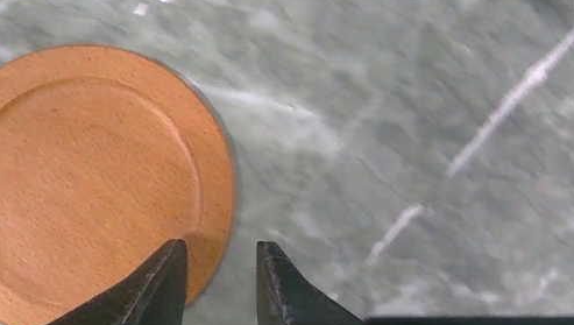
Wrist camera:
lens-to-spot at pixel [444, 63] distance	184 millimeters
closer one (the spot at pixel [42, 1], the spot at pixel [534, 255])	The spot at pixel [42, 1]
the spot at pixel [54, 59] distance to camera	150 millimeters
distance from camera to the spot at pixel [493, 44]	188 millimeters
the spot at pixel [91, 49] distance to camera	153 millimeters
